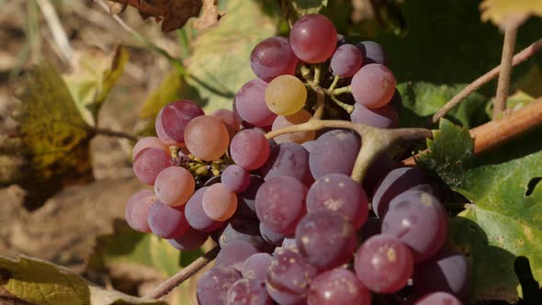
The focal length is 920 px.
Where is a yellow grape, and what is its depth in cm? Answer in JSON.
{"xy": [286, 95], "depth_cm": 24.9}
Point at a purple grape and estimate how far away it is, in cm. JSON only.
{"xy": [417, 222], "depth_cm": 21.7}
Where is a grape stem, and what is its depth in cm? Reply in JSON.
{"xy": [368, 140], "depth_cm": 23.1}
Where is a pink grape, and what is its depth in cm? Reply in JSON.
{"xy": [383, 264], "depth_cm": 20.9}
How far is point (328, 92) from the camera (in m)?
0.257
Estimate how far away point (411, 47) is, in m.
0.331
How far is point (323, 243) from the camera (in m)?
0.211
